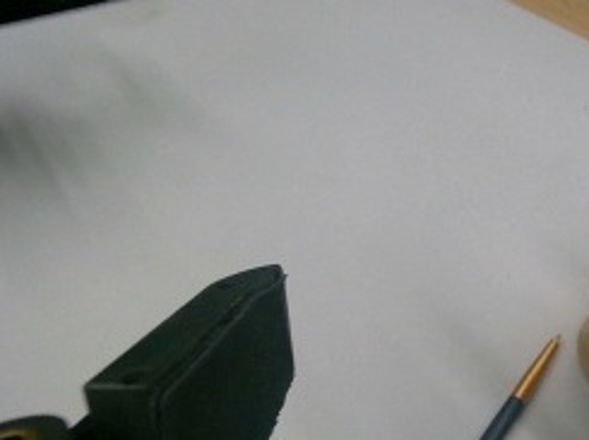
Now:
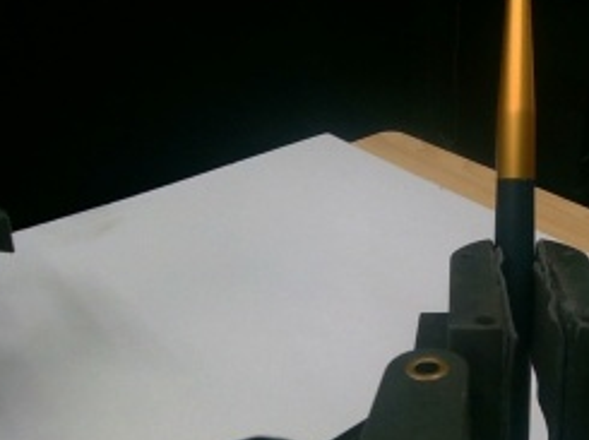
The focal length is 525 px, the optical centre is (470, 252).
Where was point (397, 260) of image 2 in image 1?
[445, 64]
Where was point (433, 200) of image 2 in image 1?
[488, 9]
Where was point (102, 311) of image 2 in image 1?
[155, 89]
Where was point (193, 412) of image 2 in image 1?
[239, 181]
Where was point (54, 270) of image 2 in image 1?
[109, 50]
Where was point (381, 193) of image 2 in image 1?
out of view
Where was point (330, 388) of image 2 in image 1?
[368, 172]
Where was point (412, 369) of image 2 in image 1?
on the gripper
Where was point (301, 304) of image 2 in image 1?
[345, 97]
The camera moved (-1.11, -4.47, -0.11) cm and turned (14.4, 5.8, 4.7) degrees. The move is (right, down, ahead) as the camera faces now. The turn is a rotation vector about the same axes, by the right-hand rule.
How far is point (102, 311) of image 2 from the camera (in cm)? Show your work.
Same point in image 1: (155, 89)
Lens distortion: small
Without the rotation = (155, 89) rotated by (-14.4, -5.8, -4.7) degrees = (85, 248)
Disparity in y = 248 - 311 = -63 px
Pixels from centre = 248 - 252 = -4 px
Depth = (focal length * move down - pixels from centre * move ahead) / disparity = (525 * (-4.47) - (-4) * (-0.11)) / (-63) = (-2346.75 - 0.44) / (-63) = -2347.19 / (-63) = 37.3 cm
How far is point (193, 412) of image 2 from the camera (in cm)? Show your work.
Same point in image 1: (239, 181)
Lens distortion: small
Without the rotation = (239, 181) rotated by (-14.4, -5.8, -4.7) degrees = (172, 336)
Disparity in y = 336 - 412 = -76 px
Pixels from centre = 336 - 252 = 84 px
Depth = (focal length * move down - pixels from centre * move ahead) / disparity = (525 * (-4.47) - 84 * (-0.11)) / (-76) = (-2346.75 - (-9.24)) / (-76) = -2337.51 / (-76) = 30.8 cm
